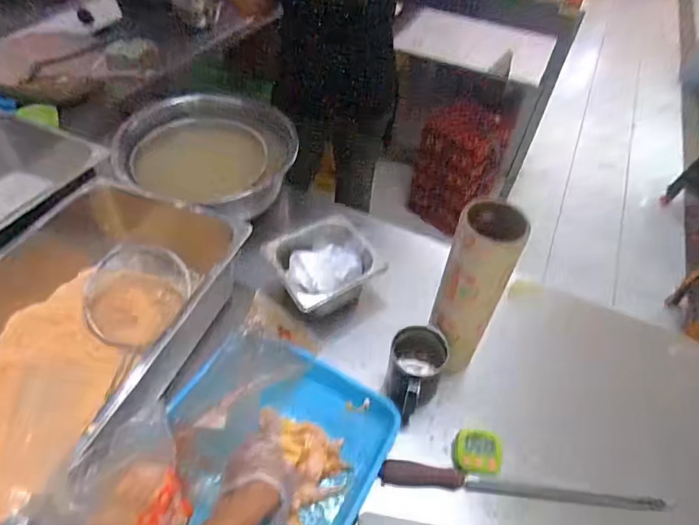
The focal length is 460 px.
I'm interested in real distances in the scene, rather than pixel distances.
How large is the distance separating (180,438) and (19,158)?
76.9 centimetres

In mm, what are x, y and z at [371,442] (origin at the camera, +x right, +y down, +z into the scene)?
(33, 271, 698)

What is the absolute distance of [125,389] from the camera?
1.910ft

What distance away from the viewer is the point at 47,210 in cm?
76.7

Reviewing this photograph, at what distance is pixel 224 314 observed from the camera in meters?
0.842

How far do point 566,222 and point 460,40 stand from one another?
40.99 inches

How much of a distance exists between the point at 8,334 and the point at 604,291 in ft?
6.855

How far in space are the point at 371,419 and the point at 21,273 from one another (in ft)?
1.990

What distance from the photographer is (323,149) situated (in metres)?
1.629

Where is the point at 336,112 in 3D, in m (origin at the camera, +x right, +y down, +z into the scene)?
(-0.043, -0.513, 1.593)

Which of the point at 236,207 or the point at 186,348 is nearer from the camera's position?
the point at 186,348

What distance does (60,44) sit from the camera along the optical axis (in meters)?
1.308

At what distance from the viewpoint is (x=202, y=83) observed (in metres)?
1.479

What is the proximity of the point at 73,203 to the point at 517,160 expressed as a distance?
1.870m

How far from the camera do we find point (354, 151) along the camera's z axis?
163.7 cm

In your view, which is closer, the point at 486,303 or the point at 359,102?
the point at 486,303

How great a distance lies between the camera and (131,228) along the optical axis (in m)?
0.901

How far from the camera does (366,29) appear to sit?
1487mm

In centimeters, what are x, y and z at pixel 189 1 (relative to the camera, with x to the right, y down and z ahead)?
(-52.8, -85.8, 152.8)

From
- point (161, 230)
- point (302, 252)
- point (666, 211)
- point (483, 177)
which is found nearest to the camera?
point (302, 252)

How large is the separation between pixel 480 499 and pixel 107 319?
64.4 centimetres

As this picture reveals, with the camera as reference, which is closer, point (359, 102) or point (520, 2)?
point (359, 102)

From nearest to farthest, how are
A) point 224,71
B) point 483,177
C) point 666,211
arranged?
point 224,71 → point 483,177 → point 666,211
